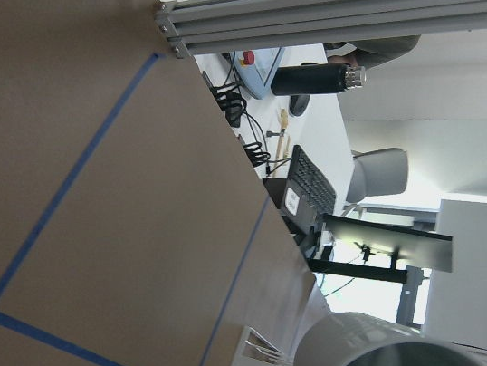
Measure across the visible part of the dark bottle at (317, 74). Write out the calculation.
True size ~ 6.7 cm
Endpoints: (317, 64), (319, 93)
Size in the image = sqrt((319 - 317)**2 + (93 - 64)**2) = 29 px
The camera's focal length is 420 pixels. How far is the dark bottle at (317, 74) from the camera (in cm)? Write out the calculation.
Distance from the camera = focal length * true size / size in the image = 420 * 6.7 / 29 = 97.0 cm
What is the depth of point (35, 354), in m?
0.417
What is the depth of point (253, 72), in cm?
91.1
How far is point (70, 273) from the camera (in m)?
0.446
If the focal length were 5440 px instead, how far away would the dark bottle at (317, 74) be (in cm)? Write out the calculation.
Distance from the camera = focal length * true size / size in the image = 5440 * 6.7 / 29 = 1256.8 cm
